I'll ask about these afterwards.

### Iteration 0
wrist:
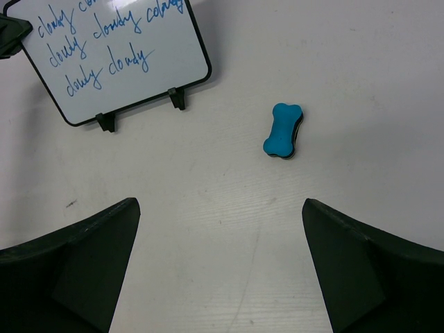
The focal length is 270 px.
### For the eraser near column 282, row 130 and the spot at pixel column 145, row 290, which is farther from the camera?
the spot at pixel column 145, row 290

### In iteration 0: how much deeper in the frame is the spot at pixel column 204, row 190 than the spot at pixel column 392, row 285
roughly 33.3 cm

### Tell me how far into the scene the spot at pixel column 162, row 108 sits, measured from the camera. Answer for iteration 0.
roughly 46.4 cm


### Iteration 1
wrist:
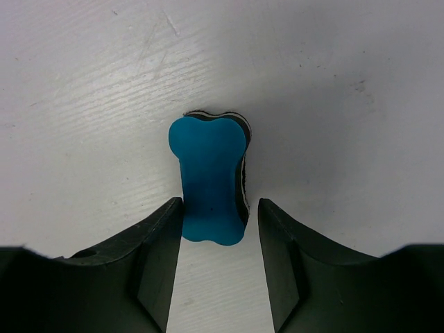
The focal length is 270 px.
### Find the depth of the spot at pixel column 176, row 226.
roughly 12.9 cm

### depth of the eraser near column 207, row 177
roughly 13.6 cm

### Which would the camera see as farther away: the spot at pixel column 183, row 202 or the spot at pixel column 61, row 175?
the spot at pixel column 61, row 175

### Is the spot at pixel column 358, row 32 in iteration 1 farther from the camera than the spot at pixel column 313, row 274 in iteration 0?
no


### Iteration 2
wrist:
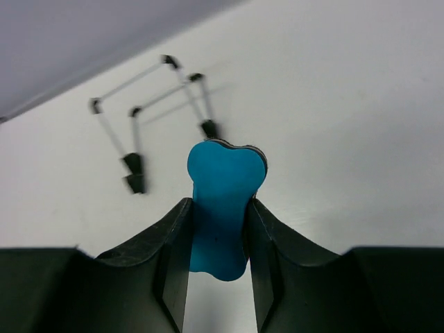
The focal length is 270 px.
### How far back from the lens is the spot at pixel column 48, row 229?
roughly 53.4 cm

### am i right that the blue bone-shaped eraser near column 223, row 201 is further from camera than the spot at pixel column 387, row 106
no

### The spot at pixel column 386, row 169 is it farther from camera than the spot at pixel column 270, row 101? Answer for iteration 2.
no

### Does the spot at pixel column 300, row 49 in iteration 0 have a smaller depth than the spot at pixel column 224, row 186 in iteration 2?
no


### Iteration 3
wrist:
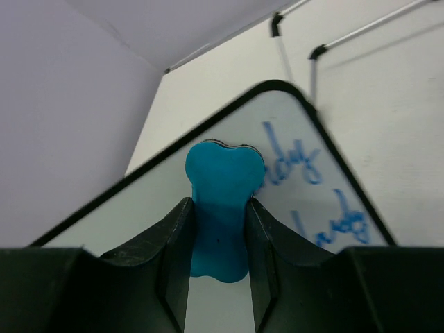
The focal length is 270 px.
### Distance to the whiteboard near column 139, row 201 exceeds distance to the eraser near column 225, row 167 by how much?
roughly 3.1 cm


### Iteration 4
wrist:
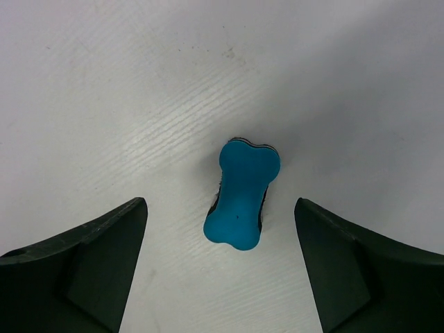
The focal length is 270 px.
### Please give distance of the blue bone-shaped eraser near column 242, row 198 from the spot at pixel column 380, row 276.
roughly 10.7 cm

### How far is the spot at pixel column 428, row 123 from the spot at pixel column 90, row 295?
roughly 20.1 cm

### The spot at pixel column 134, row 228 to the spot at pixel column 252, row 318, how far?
roughly 14.4 cm

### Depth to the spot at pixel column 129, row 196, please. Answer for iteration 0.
roughly 45.3 cm

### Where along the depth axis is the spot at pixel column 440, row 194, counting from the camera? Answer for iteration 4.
roughly 17.6 cm

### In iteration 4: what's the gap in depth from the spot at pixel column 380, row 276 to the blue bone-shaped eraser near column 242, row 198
roughly 10.4 cm

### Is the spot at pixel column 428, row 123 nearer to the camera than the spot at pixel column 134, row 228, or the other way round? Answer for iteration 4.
the spot at pixel column 134, row 228

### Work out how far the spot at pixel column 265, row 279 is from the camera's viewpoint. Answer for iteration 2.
roughly 8.4 cm

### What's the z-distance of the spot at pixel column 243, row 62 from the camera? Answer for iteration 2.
roughly 42.9 cm

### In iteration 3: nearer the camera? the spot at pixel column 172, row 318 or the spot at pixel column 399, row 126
the spot at pixel column 172, row 318

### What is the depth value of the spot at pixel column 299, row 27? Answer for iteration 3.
roughly 41.8 cm

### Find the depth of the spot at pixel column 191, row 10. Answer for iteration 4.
roughly 17.4 cm

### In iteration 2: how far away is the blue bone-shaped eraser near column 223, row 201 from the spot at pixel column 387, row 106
roughly 28.0 cm

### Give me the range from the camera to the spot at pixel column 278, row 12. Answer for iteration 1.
roughly 13.2 cm

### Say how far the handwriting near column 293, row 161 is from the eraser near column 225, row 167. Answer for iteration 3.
roughly 3.9 cm

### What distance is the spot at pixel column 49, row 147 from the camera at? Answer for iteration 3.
roughly 62.5 cm

